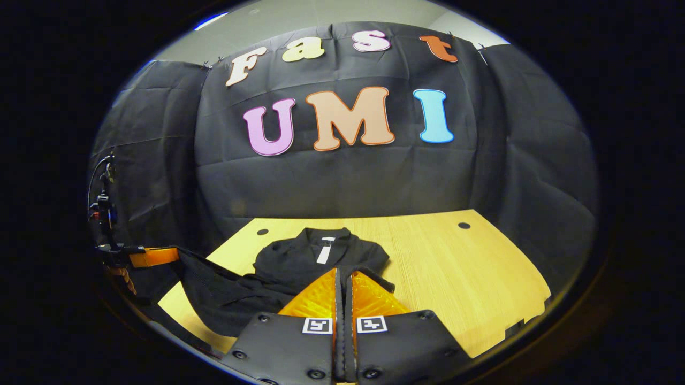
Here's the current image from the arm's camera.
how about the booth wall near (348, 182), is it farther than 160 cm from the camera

No.

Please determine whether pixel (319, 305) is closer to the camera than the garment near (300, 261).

Yes.

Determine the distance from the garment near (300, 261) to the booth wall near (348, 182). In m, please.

0.447

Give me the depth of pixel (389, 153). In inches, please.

26.8

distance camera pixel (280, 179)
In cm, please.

80.2

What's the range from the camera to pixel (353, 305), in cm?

8.7

